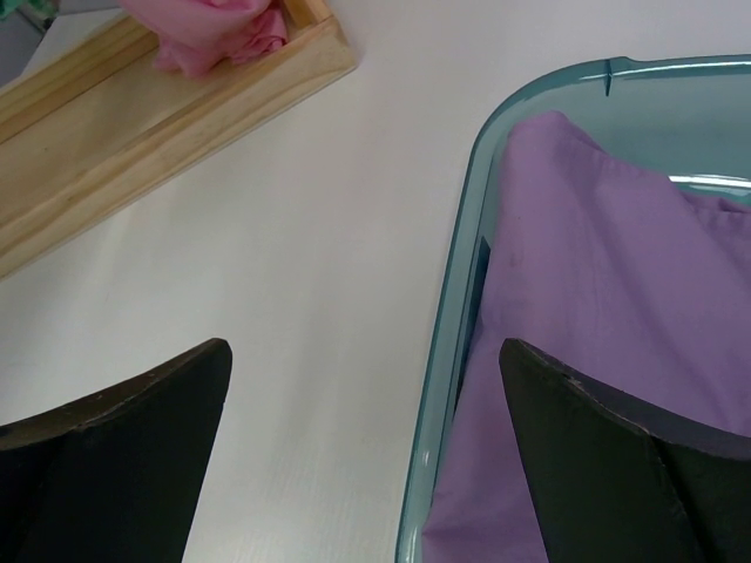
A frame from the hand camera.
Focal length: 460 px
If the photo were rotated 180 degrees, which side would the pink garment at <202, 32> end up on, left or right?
right
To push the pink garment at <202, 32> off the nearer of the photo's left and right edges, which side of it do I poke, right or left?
right
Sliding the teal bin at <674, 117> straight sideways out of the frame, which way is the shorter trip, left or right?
right
